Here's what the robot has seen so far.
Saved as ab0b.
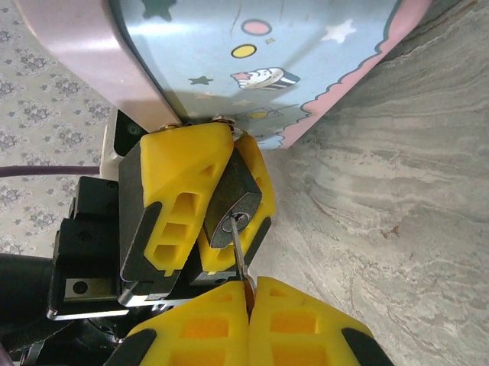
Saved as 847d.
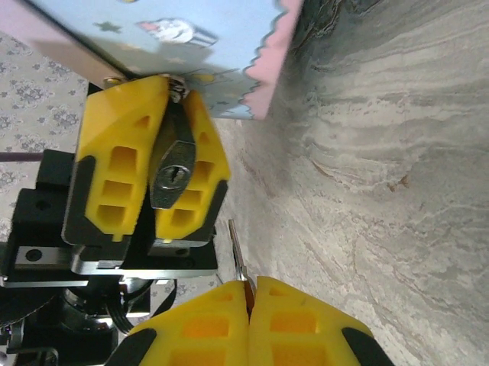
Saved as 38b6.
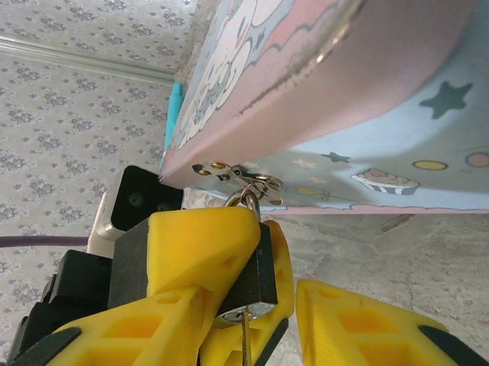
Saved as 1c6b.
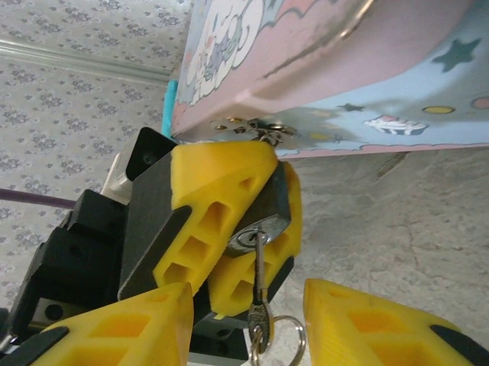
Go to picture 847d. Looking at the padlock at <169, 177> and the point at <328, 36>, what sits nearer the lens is the padlock at <169, 177>.
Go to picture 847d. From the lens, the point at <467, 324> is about 9.4 centimetres away.
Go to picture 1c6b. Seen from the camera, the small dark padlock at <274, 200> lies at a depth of 9.9 centimetres.
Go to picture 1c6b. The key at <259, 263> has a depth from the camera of 10.7 centimetres.
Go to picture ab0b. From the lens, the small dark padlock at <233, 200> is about 10.8 centimetres away.
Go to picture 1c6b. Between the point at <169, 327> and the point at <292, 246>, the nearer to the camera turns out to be the point at <169, 327>.
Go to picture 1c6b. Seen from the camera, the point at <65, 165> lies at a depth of 71.3 centimetres.
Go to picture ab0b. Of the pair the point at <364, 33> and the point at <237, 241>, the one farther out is the point at <237, 241>.
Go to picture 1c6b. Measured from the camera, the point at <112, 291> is 11.7 centimetres away.
